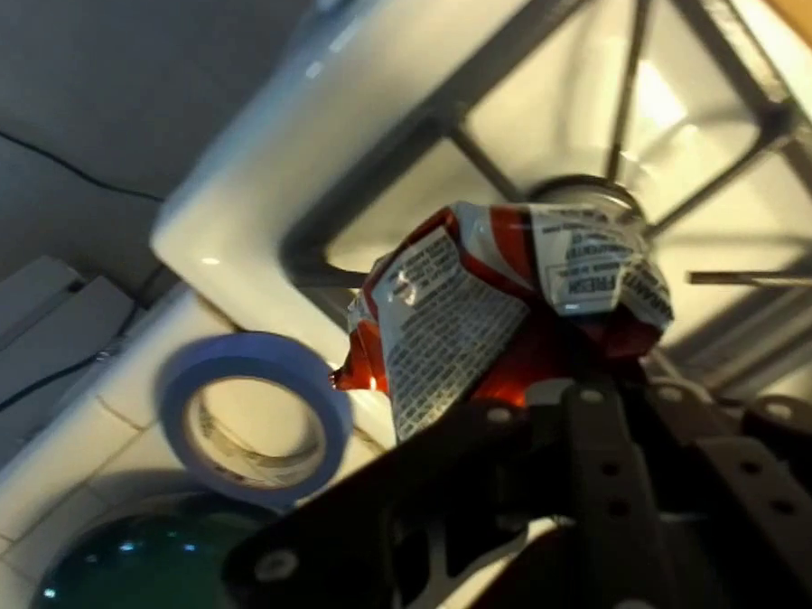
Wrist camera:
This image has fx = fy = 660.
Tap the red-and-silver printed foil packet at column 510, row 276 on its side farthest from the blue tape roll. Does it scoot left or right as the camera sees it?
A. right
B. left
B.
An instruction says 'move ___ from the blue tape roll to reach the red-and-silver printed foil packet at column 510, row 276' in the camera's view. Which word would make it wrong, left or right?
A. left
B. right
A.
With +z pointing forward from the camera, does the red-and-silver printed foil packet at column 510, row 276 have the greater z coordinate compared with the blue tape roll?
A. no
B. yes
A.
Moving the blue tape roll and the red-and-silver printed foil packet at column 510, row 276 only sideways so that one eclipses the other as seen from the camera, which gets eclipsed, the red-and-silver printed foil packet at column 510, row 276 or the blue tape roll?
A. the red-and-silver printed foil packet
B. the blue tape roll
B.
